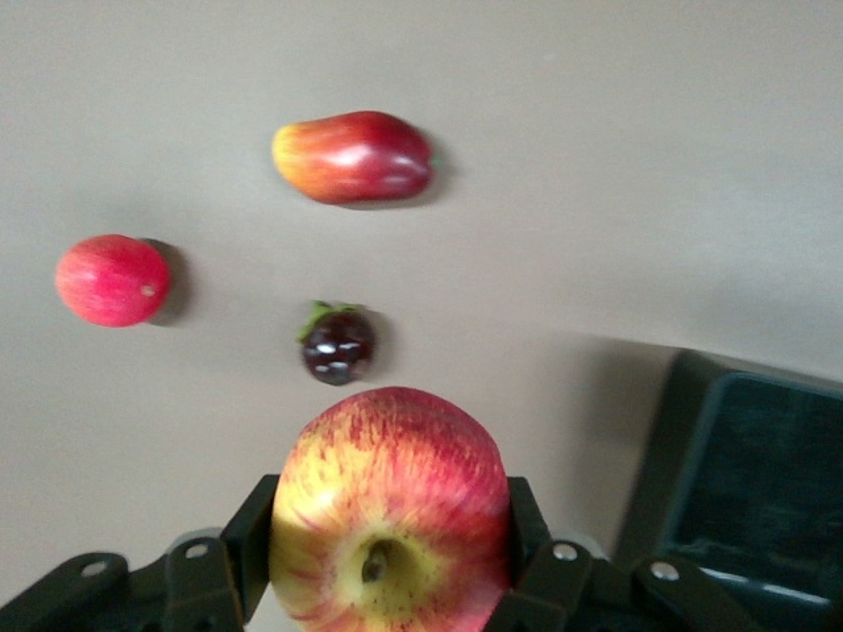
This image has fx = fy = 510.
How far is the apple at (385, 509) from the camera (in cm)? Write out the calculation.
Real span ~ 6.3 cm
Edges: (273, 509), (509, 509)
Apparent span = 509 - 273 = 236 px
Depth = focal length * real span / apparent span = 510 * 6.3 / 236 = 13.6 cm
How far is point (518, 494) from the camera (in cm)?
14.2
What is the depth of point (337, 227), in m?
0.418
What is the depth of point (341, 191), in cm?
36.2
